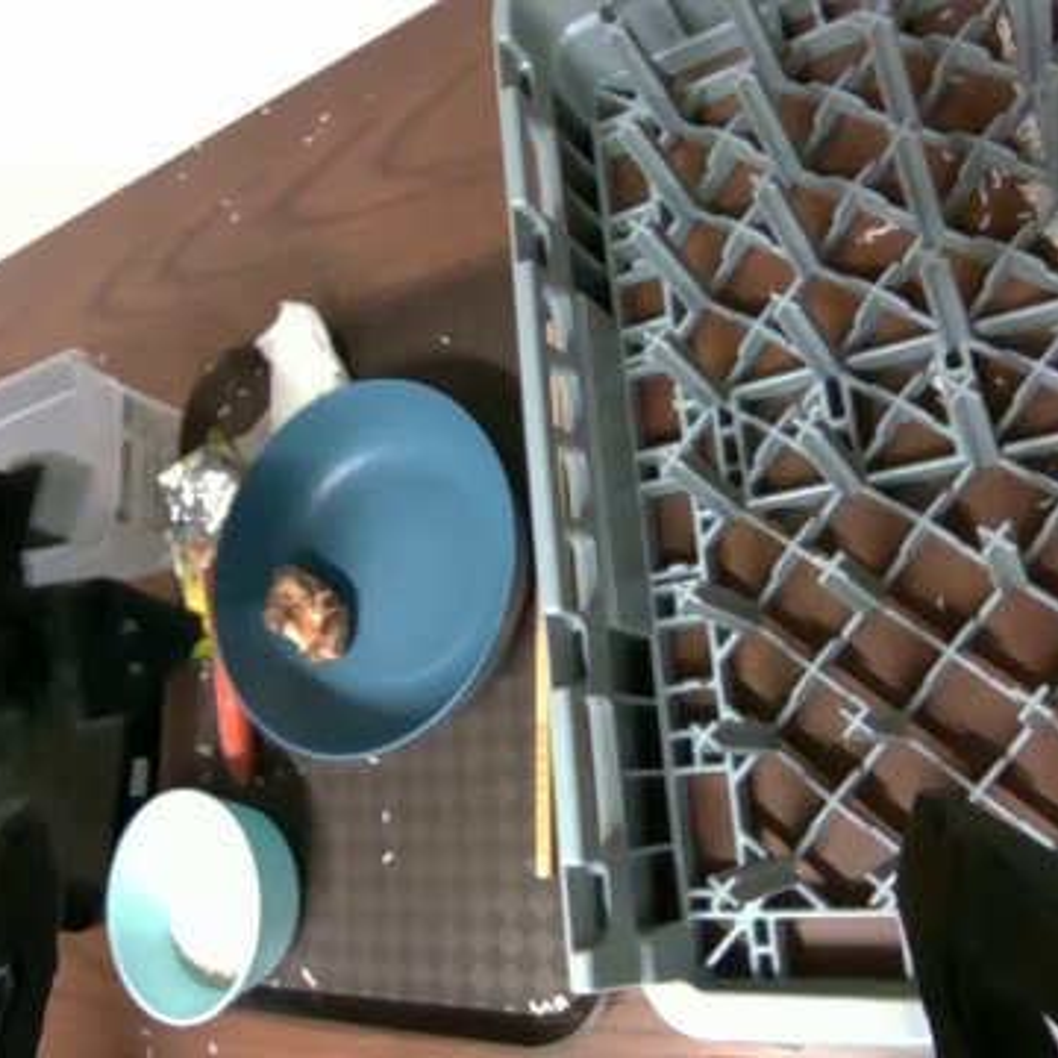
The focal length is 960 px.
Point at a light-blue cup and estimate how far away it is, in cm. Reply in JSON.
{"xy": [201, 853], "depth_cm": 54.9}
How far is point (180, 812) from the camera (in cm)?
53.8
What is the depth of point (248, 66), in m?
0.681
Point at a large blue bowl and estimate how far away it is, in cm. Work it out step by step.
Pixel: (371, 504)
Edge pixels: (368, 383), (368, 753)
Span in the image = 753 - 383 = 370 px
True span ≈ 19.9 cm
Distance from the camera = focal length × true span / span in the image = 960 × 19.9 / 370 = 51.6 cm
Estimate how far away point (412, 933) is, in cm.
48.9
